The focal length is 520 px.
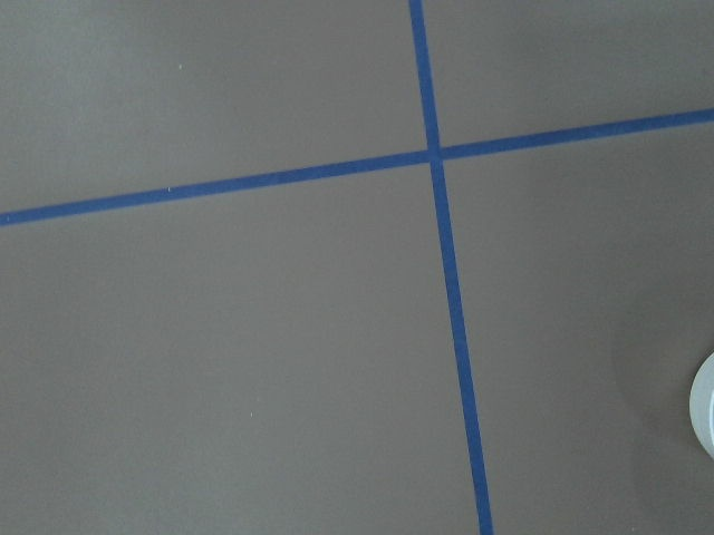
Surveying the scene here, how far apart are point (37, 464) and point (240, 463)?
6.60 inches

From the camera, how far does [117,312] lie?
0.420 m

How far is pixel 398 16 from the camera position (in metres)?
0.415

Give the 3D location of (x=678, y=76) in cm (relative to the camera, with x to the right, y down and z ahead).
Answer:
(25.1, -15.1, 40.2)

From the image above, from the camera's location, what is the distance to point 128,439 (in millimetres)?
415

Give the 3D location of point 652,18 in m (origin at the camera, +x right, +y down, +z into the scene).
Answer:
(0.232, -0.198, 0.405)

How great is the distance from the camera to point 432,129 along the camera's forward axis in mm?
411

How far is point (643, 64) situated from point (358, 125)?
0.228 metres

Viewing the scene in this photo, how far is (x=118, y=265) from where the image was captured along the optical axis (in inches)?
16.60

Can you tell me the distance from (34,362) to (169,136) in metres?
0.216

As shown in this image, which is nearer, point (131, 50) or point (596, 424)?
point (596, 424)

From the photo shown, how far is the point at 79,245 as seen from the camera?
42.4cm

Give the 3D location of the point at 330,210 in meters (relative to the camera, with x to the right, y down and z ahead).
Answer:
(-0.021, -0.048, 0.413)

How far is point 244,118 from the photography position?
16.52 inches

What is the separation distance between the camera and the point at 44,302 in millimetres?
424

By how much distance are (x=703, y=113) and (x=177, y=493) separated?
0.508 meters

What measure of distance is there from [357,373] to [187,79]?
0.905 feet

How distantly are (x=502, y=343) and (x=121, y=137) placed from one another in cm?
34.9

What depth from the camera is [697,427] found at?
35.8cm
